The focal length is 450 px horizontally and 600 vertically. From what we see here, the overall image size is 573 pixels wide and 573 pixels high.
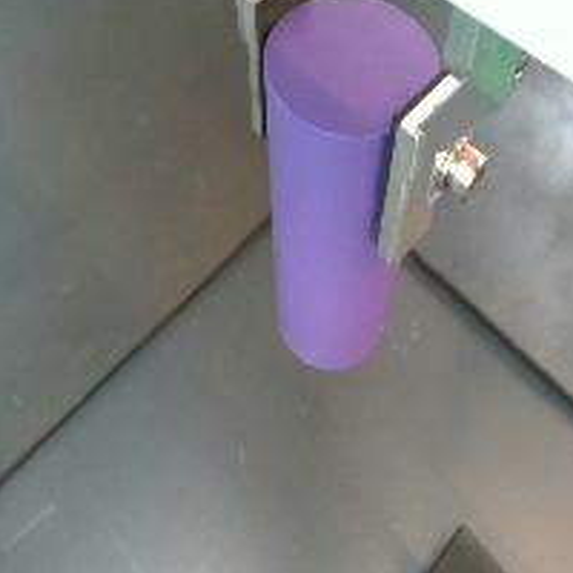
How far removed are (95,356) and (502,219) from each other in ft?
0.95

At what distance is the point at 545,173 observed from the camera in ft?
0.99

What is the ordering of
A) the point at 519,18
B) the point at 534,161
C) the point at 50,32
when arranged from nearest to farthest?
the point at 519,18 → the point at 50,32 → the point at 534,161

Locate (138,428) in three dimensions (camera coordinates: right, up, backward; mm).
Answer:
(-94, -68, -294)

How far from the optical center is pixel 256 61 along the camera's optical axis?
145 millimetres

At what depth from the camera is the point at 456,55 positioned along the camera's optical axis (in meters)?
0.10

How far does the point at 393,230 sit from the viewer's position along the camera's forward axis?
13.0cm

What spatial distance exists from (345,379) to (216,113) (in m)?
0.17

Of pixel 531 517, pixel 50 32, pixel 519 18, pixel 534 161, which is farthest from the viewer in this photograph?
pixel 534 161

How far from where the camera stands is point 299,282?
0.551ft

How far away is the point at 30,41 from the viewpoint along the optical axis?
10.04 inches

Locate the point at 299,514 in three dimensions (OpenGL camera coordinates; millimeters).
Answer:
(8, -104, -276)

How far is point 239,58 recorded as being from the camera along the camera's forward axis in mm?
329

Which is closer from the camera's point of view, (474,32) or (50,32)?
(474,32)

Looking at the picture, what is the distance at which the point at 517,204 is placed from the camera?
312 millimetres

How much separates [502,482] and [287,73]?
25.5 centimetres

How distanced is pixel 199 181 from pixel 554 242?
0.25 m

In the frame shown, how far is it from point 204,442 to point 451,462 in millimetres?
160

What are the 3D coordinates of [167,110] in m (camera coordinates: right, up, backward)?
(-0.080, 0.090, -0.303)

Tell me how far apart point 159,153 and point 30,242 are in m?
0.09

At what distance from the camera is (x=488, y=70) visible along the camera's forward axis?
3.60 inches

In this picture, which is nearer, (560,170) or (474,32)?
(474,32)

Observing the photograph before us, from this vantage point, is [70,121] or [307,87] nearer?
[307,87]
